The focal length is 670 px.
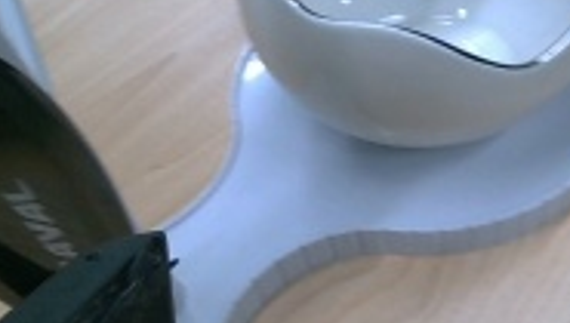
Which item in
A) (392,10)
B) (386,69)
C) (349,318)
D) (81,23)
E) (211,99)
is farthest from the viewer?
(81,23)

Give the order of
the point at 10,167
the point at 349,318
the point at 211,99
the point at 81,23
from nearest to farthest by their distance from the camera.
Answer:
the point at 10,167 < the point at 349,318 < the point at 211,99 < the point at 81,23

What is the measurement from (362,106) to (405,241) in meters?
0.055

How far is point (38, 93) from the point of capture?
148mm

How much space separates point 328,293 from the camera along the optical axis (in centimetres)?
23.9

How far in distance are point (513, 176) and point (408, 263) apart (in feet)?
0.166

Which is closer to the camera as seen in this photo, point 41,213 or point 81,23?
point 41,213

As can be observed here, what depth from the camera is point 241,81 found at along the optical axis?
0.307 metres

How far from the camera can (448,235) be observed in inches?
9.17

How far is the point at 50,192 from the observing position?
152 mm

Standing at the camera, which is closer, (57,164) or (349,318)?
(57,164)

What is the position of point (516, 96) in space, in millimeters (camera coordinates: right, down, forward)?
(73, -20, 204)

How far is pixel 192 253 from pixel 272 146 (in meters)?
0.056

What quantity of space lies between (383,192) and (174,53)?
0.485 ft

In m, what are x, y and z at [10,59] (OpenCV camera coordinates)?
(-0.056, -0.020, 0.150)

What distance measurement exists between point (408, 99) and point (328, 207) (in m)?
0.060

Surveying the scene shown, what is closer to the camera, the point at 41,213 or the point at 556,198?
the point at 41,213

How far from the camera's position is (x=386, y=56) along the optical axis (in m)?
0.196

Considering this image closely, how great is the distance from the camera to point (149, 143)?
0.309 meters

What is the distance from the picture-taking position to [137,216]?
28.2 centimetres

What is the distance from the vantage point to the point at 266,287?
239mm

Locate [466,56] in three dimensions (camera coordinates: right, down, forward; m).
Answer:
(0.053, -0.030, 0.193)
